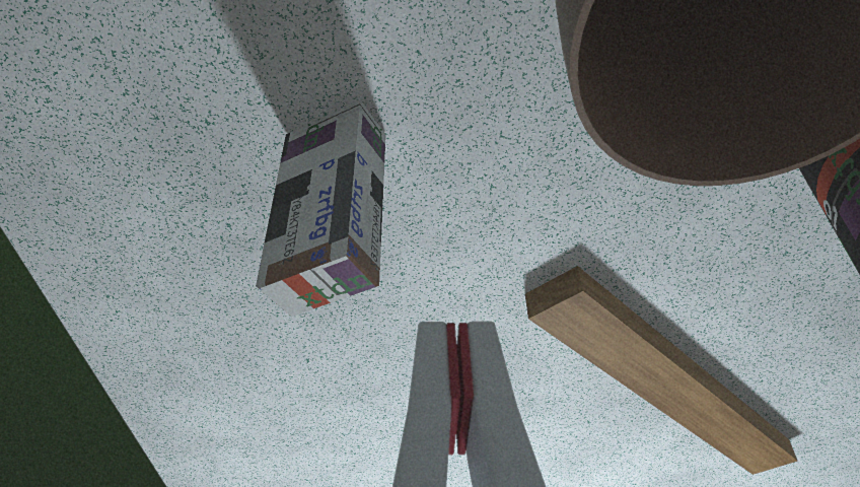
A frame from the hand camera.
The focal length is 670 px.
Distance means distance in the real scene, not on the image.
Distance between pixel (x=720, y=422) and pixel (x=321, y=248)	323 mm
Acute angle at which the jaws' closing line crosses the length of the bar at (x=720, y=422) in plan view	45 deg
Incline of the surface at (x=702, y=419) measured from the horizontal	0 deg
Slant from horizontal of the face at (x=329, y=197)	90 deg
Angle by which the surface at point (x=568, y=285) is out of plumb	0 deg
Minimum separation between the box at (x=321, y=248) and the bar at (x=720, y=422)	122 mm
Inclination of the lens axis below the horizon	42 deg
